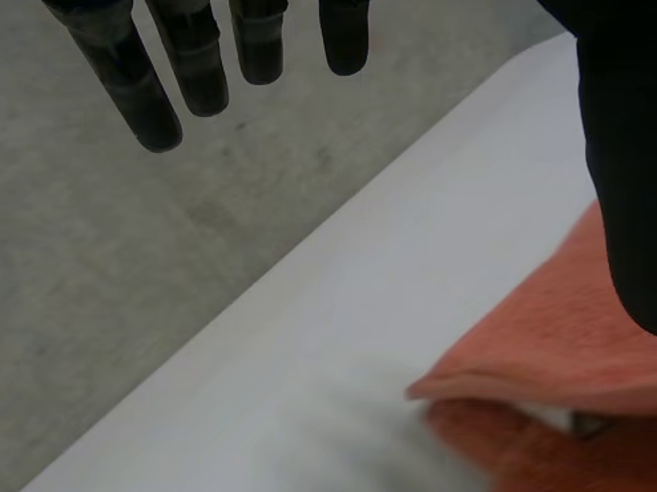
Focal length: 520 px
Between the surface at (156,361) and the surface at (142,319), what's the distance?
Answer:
Straight line: 5.2cm.
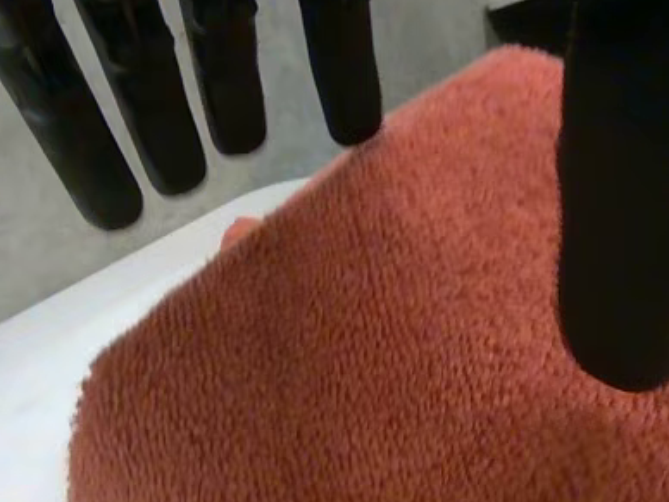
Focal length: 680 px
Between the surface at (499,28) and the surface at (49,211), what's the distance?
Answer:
Straight line: 133.4cm.
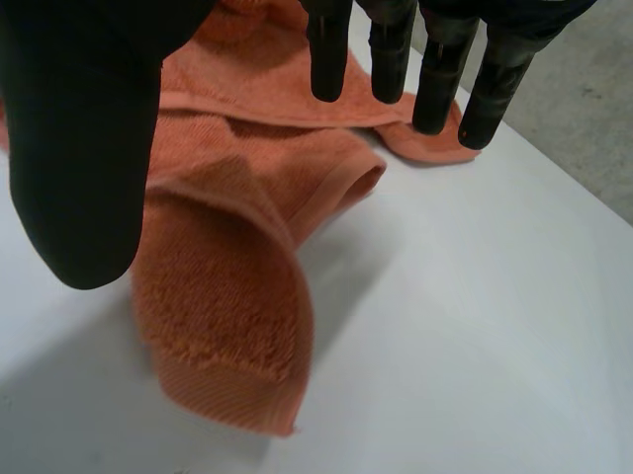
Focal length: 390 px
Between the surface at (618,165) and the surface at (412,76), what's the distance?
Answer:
Straight line: 36.5cm.
